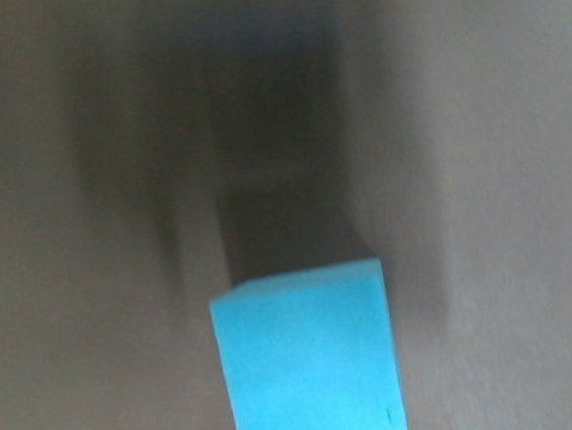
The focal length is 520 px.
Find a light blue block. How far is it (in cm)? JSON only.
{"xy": [302, 337], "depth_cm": 17.7}
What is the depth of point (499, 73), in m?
0.215
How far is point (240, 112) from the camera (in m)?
0.227
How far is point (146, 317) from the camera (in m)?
0.244
